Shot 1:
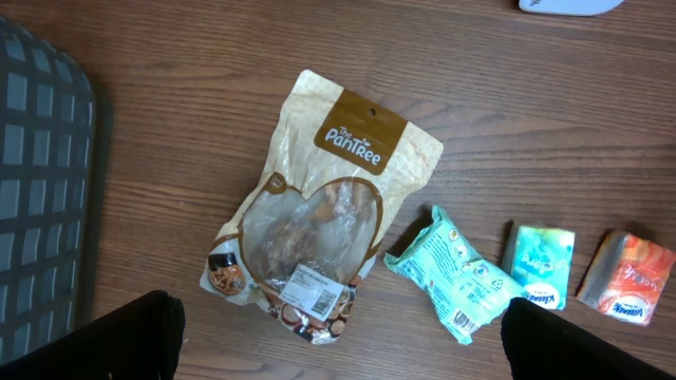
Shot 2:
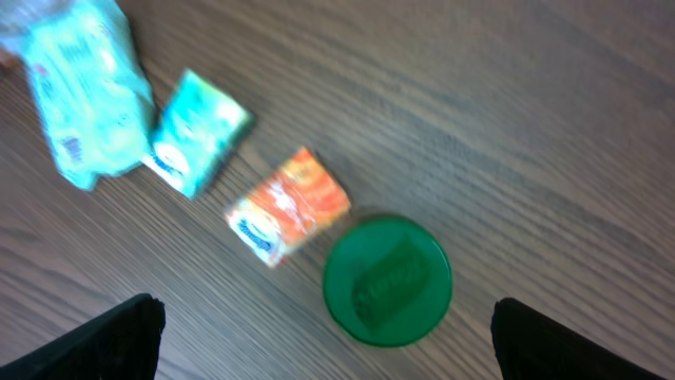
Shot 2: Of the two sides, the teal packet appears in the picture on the left.
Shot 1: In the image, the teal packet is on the right.
